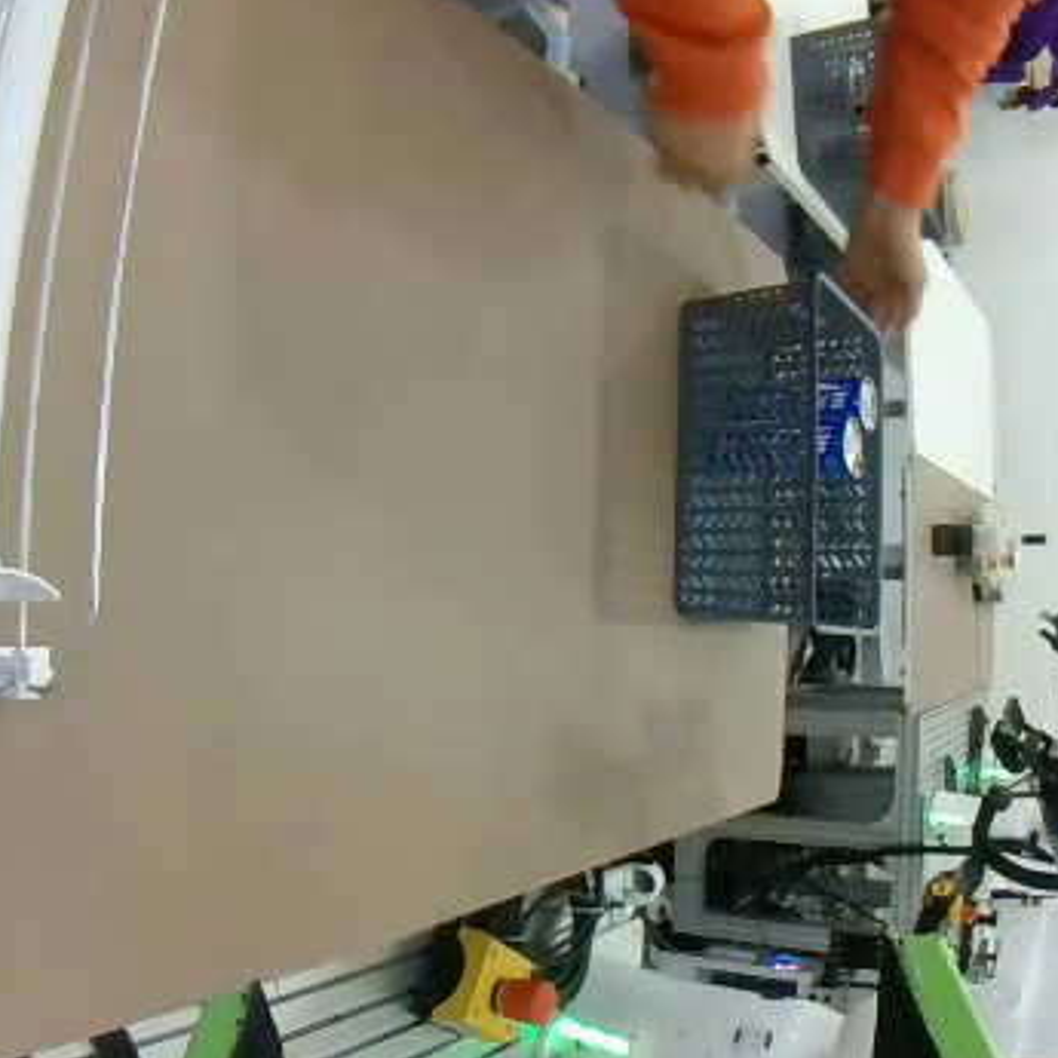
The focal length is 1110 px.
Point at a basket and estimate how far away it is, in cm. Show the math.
Position in the image: (771, 535)
Opposite edges: (778, 286), (778, 621)
Span in pixels = 621 - 286 = 335 px
True span ≈ 28.3 cm
Distance = focal length × true span / span in pixels = 1110 × 28.3 / 335 = 93.8 cm
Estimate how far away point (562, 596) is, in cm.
78.3
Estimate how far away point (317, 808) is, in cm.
57.5
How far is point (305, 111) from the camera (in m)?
0.528
